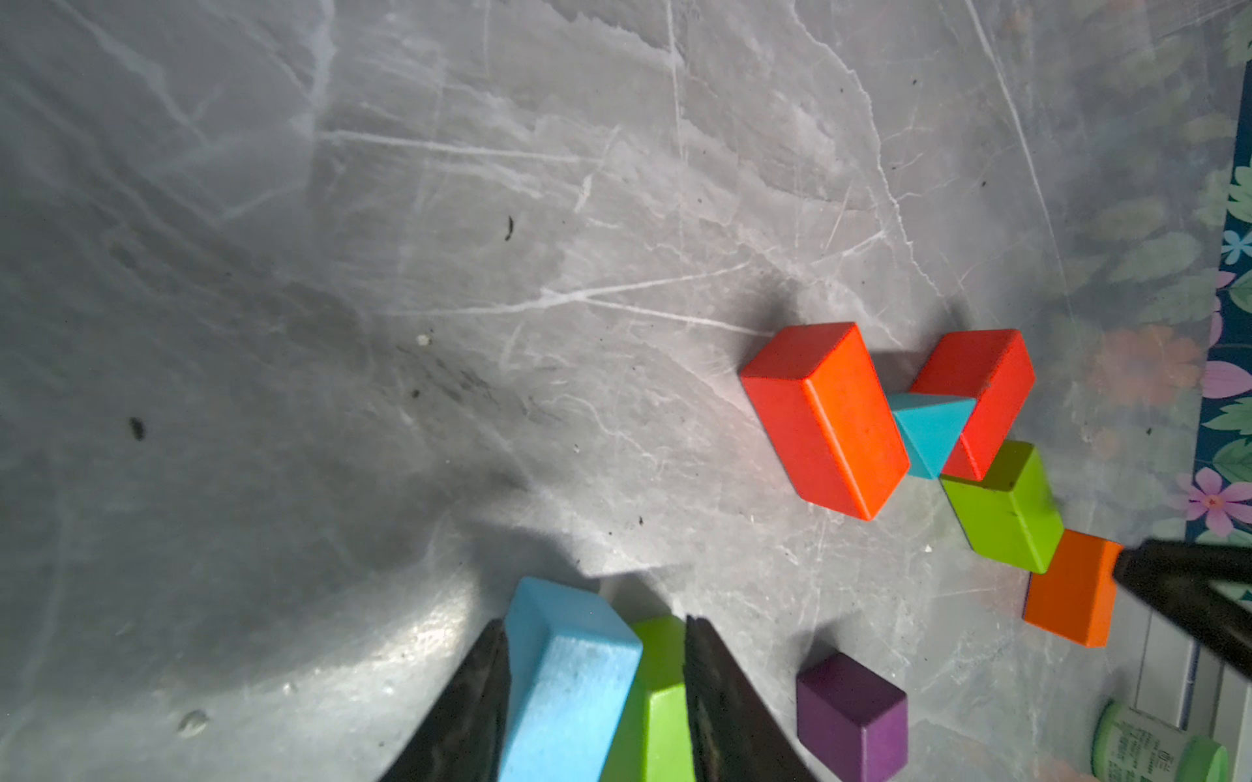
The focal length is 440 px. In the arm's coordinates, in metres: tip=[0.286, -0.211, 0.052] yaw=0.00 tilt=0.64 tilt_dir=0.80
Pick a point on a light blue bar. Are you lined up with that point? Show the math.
Light blue bar: at (568, 684)
Going straight down, the gripper lands at: (583, 607)
Gap right in the image ≈ -0.007 m
Gap up in the image ≈ -0.013 m
Image right, in the arm's axes = (cos(yaw), sin(yaw)) = (cos(0.00), sin(0.00)) = (1.000, 0.000)
Image up, in the arm's axes = (-sin(yaw), cos(yaw)) = (0.000, 1.000)
Move = gap right * image right + gap up * image up = -0.007 * (1.000, 0.000) + (-0.013) * (0.000, 1.000) = (-0.007, -0.013) m
New position = tip + move = (0.286, -0.211) + (-0.007, -0.013) = (0.279, -0.224) m
Length of the move = sqrt((-0.007)^2 + (-0.013)^2) = 0.015 m
Lined up (within 0.02 m)? 0.015 < 0.02, so yes
